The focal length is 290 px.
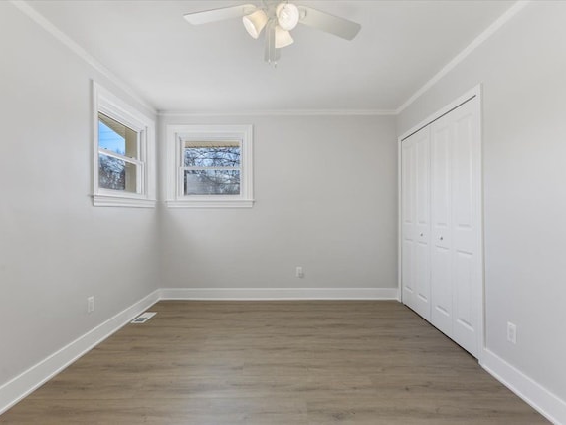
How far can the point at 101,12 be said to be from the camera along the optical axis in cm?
196

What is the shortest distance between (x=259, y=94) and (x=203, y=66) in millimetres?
785

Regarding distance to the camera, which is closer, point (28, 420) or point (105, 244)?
point (28, 420)

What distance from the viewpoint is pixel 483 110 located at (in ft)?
7.17

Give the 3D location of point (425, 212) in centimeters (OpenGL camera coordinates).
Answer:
(151, 0, -313)

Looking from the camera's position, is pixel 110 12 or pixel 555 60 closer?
pixel 555 60

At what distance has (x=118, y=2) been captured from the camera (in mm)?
1865

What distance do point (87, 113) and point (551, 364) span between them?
3.68 metres

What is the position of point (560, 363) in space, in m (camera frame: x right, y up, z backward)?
(1.51, -0.82, -1.60)

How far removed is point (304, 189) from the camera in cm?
391

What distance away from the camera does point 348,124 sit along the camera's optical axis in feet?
12.8

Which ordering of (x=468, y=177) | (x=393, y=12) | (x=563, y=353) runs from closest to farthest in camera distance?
(x=563, y=353), (x=393, y=12), (x=468, y=177)

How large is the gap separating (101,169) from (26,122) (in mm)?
944

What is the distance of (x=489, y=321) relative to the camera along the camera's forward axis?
2.13 metres

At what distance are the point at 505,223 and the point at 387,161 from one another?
2.06m

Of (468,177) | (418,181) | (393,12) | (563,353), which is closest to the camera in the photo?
(563,353)

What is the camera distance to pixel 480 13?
6.44ft

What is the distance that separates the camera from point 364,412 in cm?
171

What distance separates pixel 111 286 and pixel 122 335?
48 centimetres

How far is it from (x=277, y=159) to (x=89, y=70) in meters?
2.16

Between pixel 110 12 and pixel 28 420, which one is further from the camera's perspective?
pixel 110 12

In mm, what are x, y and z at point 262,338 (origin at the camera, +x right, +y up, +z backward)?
(-190, -1153, -2690)

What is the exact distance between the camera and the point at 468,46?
2333 millimetres
